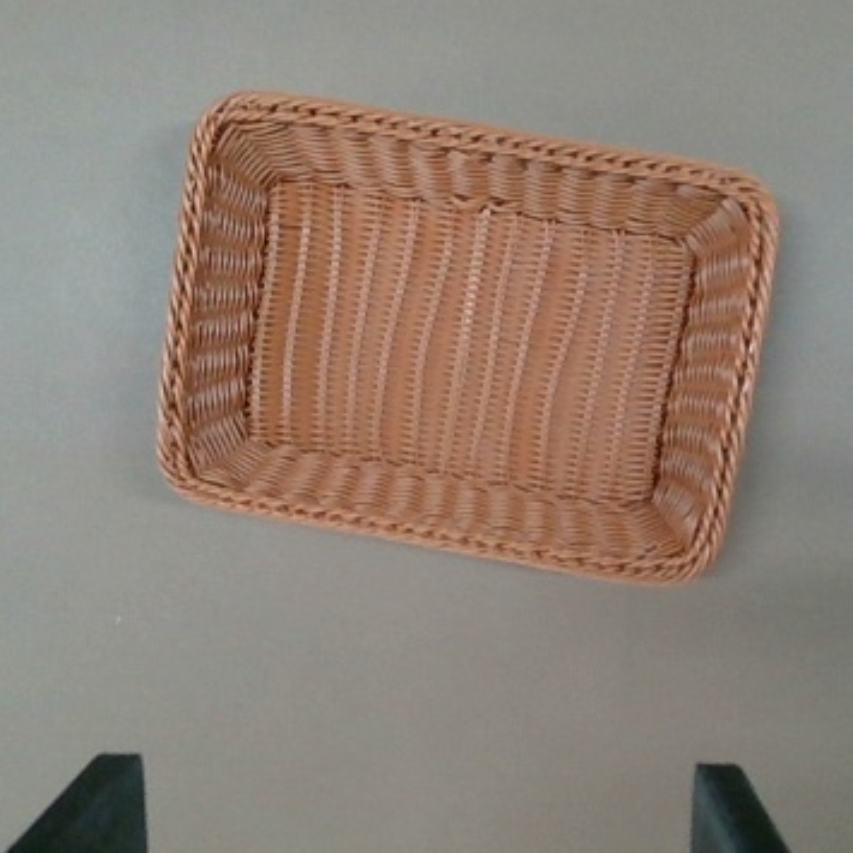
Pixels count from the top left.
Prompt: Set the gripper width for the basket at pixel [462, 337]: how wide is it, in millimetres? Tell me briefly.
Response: The basket at pixel [462, 337] is roughly 245 mm across.

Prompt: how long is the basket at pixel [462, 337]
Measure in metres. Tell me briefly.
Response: The actual length of the basket at pixel [462, 337] is close to 0.345 m.

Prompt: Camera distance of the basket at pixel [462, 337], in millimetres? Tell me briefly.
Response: Measured from the camera, the basket at pixel [462, 337] is 603 mm away.

